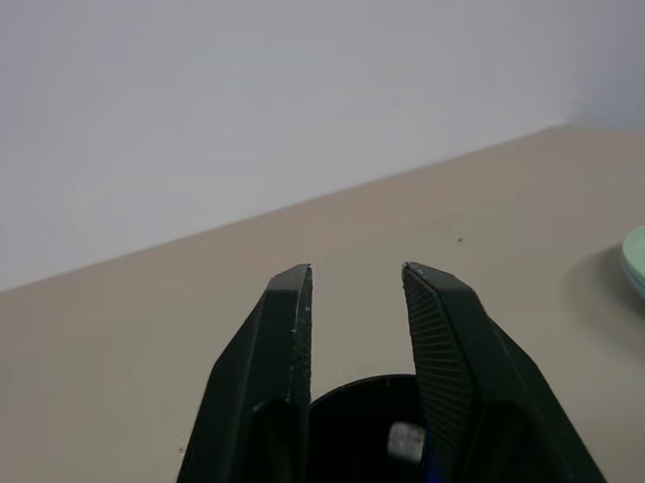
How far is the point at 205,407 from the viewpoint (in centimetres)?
6.1

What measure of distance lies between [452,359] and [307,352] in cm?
2.6

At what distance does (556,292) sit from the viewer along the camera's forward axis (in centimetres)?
31.5

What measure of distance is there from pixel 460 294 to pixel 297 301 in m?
0.031

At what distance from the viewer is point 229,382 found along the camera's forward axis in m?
0.063

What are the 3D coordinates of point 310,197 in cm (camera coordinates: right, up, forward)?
(-1.8, 7.5, 64.2)

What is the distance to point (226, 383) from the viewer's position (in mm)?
63

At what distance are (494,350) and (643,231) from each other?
1.171 feet

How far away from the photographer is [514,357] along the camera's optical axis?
0.064 meters

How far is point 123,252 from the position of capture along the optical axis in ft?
1.920

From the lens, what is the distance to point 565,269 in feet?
1.119

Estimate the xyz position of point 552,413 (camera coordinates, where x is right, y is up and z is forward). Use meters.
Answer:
(0.035, -0.026, 0.060)

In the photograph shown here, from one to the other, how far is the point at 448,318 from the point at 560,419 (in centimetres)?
2.2

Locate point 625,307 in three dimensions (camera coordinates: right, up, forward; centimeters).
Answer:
(22.2, -4.7, 28.7)

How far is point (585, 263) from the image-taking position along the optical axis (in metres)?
0.343

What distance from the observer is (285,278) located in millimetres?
86
